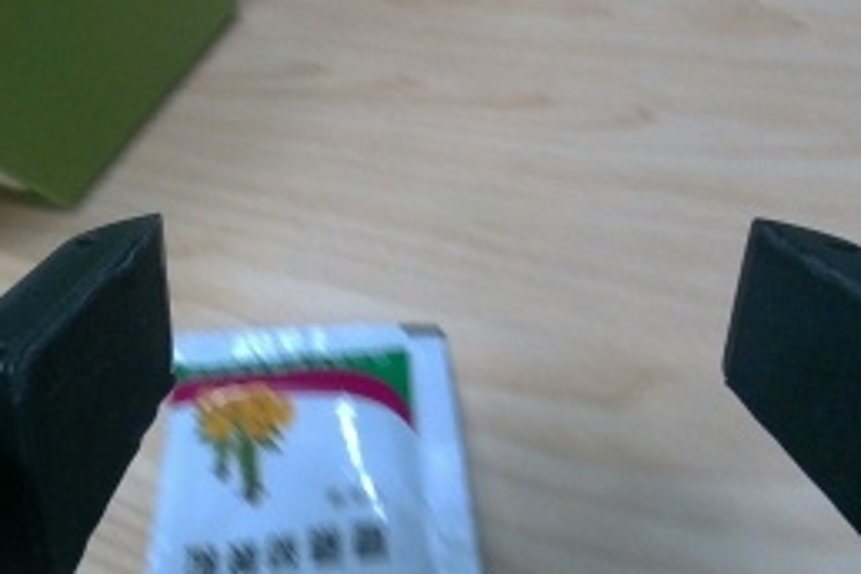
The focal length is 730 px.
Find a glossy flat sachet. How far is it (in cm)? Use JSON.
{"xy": [315, 485], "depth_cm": 15.6}
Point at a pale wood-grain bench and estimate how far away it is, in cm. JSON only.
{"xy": [672, 128], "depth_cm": 23.1}
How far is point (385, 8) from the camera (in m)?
0.299
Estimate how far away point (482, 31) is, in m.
0.280
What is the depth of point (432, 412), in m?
0.170
